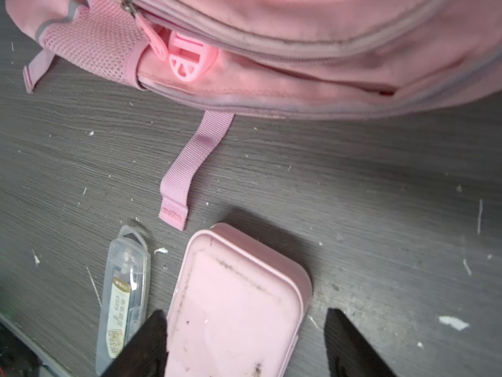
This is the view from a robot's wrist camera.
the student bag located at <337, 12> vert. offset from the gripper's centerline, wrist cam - 9.3 centimeters up.
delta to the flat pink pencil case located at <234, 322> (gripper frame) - 0.8 centimeters left, 7.2 centimeters down and 5.1 centimeters forward.
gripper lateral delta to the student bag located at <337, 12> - 4.4 centimeters right.
